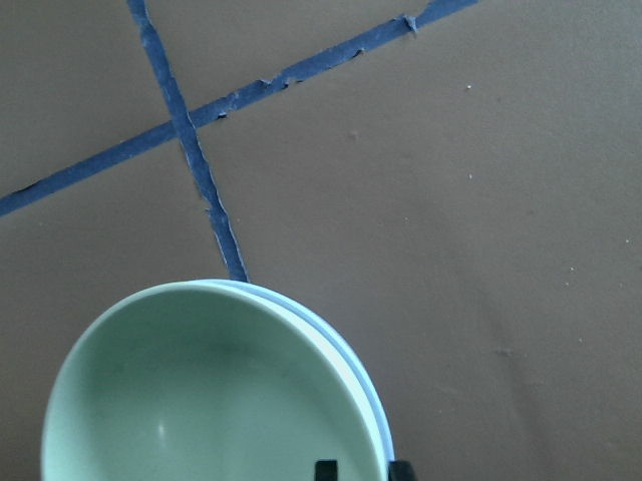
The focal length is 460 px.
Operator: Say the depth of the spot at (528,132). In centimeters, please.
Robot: 22.1
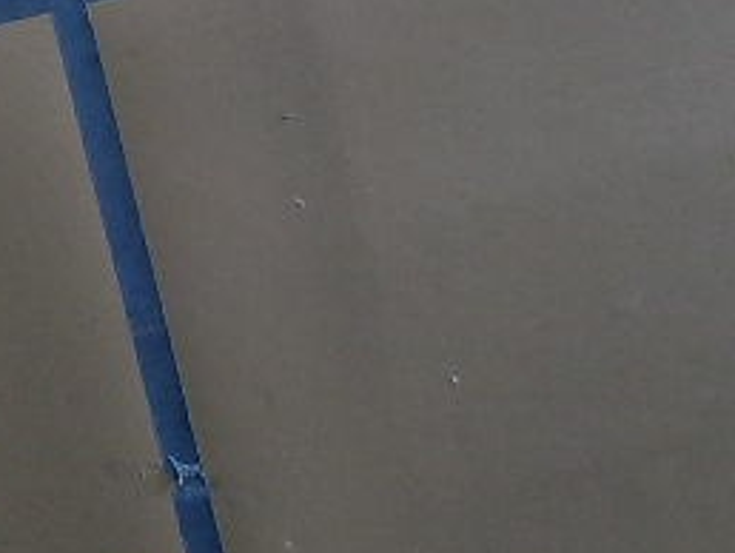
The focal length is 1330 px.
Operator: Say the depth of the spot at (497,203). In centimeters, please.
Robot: 35.7
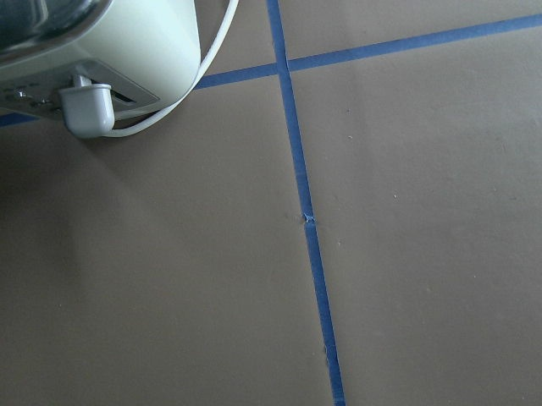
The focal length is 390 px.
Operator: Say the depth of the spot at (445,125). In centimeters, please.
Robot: 33.2
